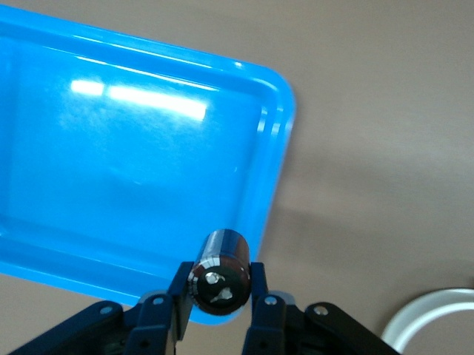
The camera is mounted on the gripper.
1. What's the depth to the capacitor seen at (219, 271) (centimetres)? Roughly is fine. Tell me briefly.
Measured from the camera, the capacitor seen at (219, 271) is 13 cm away.
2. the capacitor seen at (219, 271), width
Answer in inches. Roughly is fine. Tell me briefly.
The capacitor seen at (219, 271) is roughly 1 in across.
